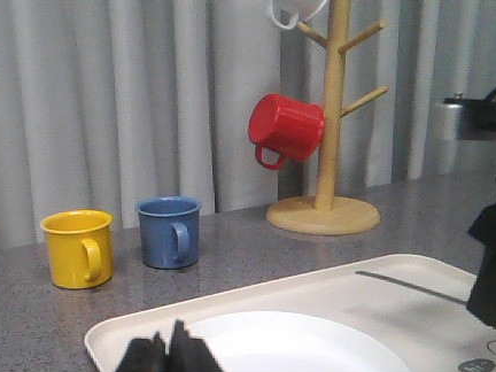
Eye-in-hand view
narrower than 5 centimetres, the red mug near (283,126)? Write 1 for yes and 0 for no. 0
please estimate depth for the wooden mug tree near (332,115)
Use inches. About 29 inches.
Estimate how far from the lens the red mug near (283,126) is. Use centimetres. About 69 centimetres.
